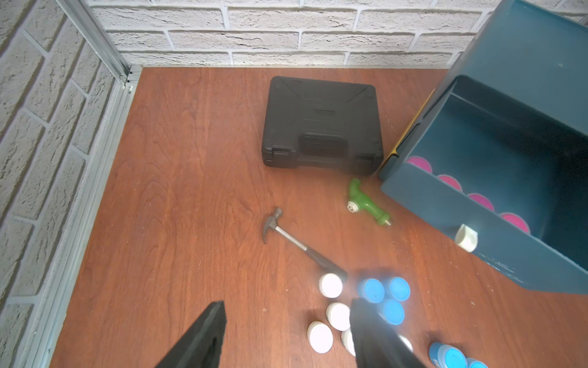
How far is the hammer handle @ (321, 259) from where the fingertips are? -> about 28.0 centimetres
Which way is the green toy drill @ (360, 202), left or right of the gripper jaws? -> right
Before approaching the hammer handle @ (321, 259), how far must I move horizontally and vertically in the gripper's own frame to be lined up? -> 5.6 centimetres to the right and 17.8 centimetres down
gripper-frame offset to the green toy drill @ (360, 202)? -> 13.5 centimetres to the right, 11.0 centimetres down and 27.9 centimetres forward
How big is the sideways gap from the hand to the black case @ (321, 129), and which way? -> 6.3 centimetres to the right
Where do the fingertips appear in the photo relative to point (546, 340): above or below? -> above
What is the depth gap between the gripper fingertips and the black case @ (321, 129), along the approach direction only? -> about 34.5 centimetres
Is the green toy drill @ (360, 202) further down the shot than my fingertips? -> no
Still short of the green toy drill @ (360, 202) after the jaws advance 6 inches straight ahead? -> yes
